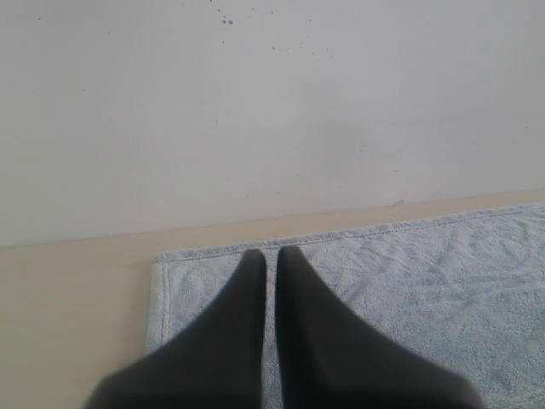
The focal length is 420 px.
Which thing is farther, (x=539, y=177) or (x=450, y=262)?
(x=539, y=177)

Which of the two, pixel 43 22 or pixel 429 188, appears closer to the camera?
pixel 43 22

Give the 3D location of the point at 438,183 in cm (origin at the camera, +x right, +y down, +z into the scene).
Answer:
(30.8, -0.3, 77.5)

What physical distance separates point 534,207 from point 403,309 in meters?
0.411

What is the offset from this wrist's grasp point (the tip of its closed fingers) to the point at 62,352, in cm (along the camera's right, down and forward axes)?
(-21.5, 13.9, 31.5)

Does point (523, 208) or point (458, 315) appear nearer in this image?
point (458, 315)

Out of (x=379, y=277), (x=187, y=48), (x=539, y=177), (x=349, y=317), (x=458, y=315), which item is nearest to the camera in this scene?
(x=349, y=317)

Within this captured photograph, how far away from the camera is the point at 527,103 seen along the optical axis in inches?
29.69

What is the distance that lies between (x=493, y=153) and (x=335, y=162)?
30.3 cm

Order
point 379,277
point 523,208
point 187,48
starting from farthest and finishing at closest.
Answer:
point 523,208 > point 187,48 > point 379,277

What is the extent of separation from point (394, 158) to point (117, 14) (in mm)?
493

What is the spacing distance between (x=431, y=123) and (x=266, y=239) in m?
0.351

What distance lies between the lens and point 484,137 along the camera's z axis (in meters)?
0.761

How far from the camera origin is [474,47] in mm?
696

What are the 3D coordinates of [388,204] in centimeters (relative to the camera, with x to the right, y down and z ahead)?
(21.5, 3.5, 76.4)

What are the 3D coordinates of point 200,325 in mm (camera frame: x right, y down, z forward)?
(-13, 25, 76)

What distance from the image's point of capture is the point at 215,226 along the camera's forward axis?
0.699 metres

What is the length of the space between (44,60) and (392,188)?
23.10 inches

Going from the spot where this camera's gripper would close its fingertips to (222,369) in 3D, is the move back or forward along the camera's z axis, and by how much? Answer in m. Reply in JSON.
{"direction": "back", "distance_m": 0.060}

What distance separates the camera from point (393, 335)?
1.424 ft

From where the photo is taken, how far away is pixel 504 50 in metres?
0.709

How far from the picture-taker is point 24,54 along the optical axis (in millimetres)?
571

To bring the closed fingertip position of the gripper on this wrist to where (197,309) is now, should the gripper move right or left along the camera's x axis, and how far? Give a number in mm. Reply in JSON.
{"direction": "left", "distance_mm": 86}

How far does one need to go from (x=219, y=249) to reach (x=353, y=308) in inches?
8.85

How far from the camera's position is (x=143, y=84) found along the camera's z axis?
615 mm

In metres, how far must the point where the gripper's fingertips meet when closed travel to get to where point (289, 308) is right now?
0.031

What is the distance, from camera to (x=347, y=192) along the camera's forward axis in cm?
74.2
